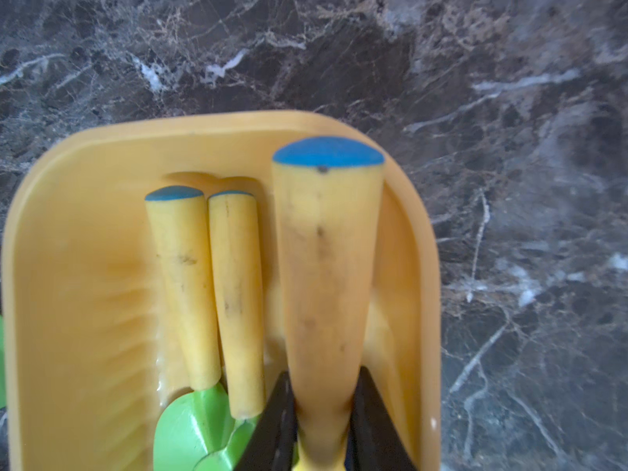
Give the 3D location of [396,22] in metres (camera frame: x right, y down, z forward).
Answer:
(0.043, -0.104, 0.139)

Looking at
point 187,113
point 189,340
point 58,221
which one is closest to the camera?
point 58,221

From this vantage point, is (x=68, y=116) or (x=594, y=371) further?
(x=68, y=116)

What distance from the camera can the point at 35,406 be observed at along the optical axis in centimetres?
11.0

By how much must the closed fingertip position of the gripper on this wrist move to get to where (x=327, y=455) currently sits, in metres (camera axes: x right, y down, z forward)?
(0.003, 0.013, -0.014)

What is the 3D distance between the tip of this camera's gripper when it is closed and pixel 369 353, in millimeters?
53

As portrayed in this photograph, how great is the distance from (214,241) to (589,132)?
0.187 metres

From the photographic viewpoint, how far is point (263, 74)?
0.153 meters

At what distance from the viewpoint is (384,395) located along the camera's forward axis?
131 mm

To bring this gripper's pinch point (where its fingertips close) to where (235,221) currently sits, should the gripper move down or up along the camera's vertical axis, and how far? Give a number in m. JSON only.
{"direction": "up", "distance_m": 0.057}

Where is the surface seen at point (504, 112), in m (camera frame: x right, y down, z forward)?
(0.096, -0.058, 0.131)

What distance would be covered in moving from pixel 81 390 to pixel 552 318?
231mm

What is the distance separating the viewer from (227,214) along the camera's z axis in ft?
0.420

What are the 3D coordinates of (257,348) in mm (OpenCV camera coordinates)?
(-28, 52, 131)

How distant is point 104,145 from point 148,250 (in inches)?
2.64

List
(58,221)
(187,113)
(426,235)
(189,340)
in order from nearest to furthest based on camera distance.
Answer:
(426,235) < (58,221) < (189,340) < (187,113)

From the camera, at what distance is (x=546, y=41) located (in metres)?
0.127

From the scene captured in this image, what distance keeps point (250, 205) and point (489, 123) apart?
0.415 ft

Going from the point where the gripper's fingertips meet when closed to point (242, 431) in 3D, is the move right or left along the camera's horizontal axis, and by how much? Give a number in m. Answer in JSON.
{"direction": "left", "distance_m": 0.037}

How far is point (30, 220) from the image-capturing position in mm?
106

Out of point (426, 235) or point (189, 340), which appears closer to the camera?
point (426, 235)

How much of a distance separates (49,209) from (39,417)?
0.081m

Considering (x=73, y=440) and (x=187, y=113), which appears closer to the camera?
(x=73, y=440)

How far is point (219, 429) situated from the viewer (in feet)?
0.455

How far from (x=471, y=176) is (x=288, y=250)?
4.58 inches

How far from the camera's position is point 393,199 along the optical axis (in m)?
0.081

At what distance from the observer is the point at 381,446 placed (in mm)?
62
